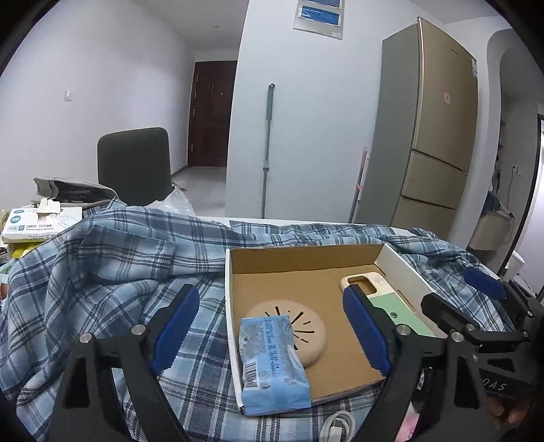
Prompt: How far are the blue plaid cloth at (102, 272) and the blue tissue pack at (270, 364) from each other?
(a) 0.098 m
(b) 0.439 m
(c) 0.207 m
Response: (c) 0.207 m

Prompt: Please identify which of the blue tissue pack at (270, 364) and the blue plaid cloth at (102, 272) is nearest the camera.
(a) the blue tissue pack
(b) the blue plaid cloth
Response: (a) the blue tissue pack

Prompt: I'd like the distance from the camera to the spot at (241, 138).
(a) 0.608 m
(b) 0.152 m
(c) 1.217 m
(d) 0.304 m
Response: (c) 1.217 m

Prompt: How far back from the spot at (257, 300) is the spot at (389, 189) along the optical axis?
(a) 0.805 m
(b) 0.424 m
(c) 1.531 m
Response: (a) 0.805 m

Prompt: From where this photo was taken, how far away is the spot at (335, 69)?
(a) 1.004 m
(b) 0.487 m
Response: (a) 1.004 m

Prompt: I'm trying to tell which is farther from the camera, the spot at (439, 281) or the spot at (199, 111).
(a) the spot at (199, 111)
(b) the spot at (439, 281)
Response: (a) the spot at (199, 111)

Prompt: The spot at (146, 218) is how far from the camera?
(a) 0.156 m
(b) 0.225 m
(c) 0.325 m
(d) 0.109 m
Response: (b) 0.225 m

